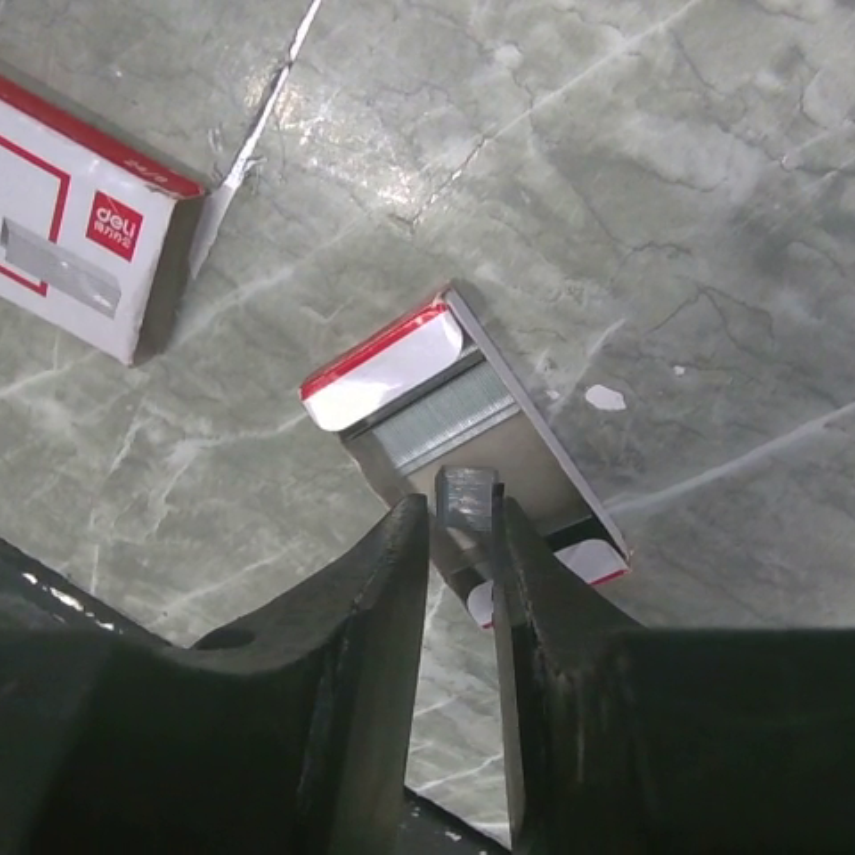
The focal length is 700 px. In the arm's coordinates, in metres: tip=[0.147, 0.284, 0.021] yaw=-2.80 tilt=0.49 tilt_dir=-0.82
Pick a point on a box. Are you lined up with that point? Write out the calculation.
Box: at (25, 196)
Spot straight below the gripper: (462, 503)
Offset right in the picture ≈ -0.083 m
Offset up in the picture ≈ 0.063 m
Picture right, in the arm's axes = (cos(yaw), sin(yaw)) = (cos(-2.80), sin(-2.80)) = (-0.942, -0.335)
Picture up, in the arm's axes = (-sin(yaw), cos(yaw)) = (0.335, -0.942)
Move = offset right × picture right + offset up × picture up = -0.083 × (-0.942, -0.335) + 0.063 × (0.335, -0.942) = (0.099, -0.032) m
New position = tip + move = (0.147, 0.284) + (0.099, -0.032) = (0.246, 0.252) m
Length of the move = √(0.099² + (-0.032)²) = 0.104 m
Lined up (within 0.02 m)? 0.104 ≥ 0.02, so no
